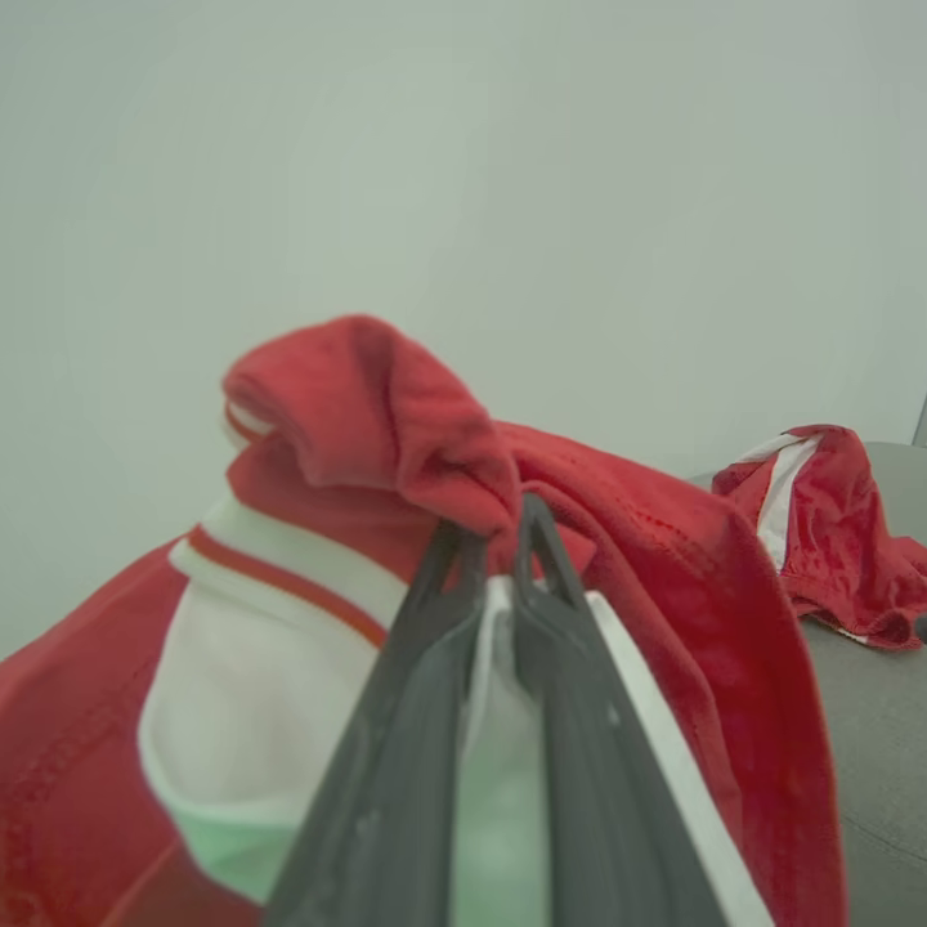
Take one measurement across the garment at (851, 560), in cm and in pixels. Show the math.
Actual span: about 19.4 cm
Endpoints: (770, 442), (911, 648)
Span in the image = sqrt((911 - 770)^2 + (648 - 442)^2) = 250 px
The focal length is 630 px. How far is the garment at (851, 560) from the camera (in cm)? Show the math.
Distance from the camera = focal length * actual span / span in the image = 630 * 19.4 / 250 = 48.9 cm
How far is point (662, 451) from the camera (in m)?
0.942
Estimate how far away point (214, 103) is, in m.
0.449
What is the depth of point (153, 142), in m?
0.437
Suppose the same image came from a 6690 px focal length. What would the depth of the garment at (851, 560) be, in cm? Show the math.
Distance from the camera = focal length * actual span / span in the image = 6690 * 19.4 / 250 = 519.1 cm
